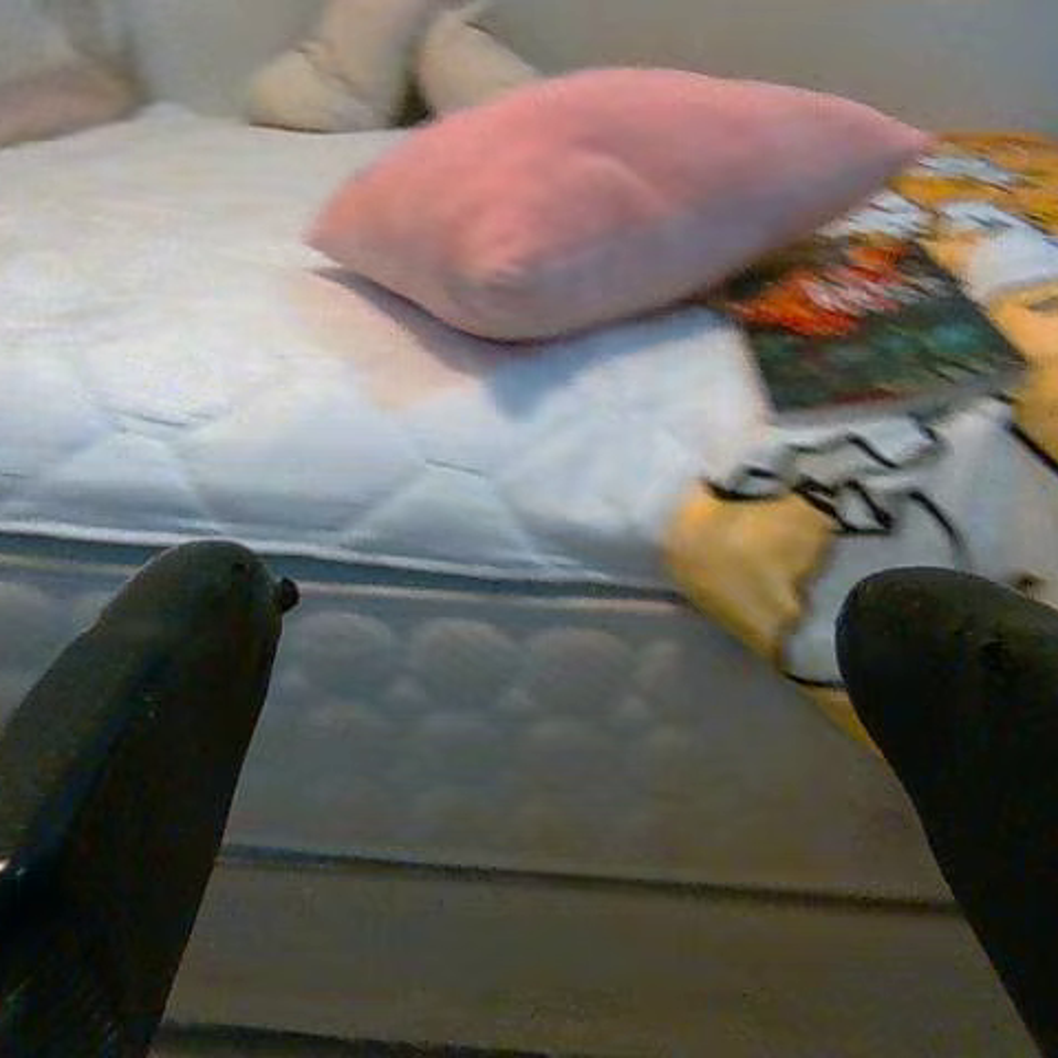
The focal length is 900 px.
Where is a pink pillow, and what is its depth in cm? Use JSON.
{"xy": [587, 199], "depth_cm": 50.6}
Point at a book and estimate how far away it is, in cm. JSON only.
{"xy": [860, 329], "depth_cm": 54.3}
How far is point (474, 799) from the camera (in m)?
0.545
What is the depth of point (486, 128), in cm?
54.5
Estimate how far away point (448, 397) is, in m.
0.519
